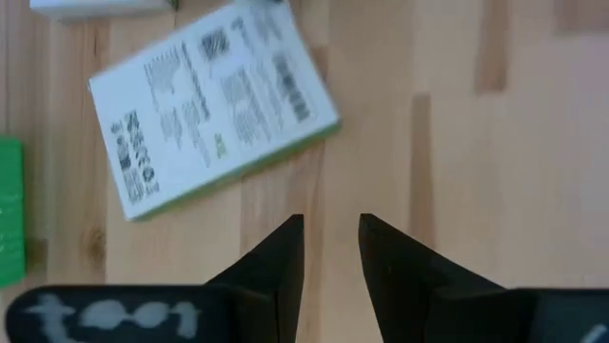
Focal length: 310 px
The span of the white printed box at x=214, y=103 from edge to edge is 0.080 m.
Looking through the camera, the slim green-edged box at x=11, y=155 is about 0.178 m away.
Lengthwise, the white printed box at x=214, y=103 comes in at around 0.115 m.
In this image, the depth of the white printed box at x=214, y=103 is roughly 0.153 m.
